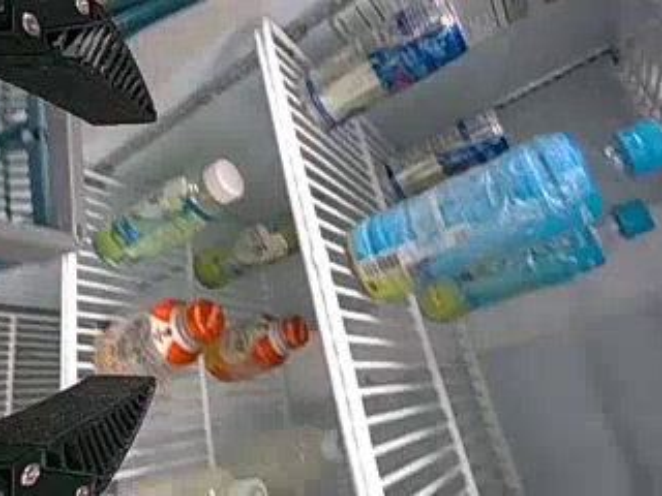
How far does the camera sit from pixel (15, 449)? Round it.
Approx. 11 cm
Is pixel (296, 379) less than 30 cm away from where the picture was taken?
No
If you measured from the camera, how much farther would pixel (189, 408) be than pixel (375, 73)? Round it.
Approx. 17 cm
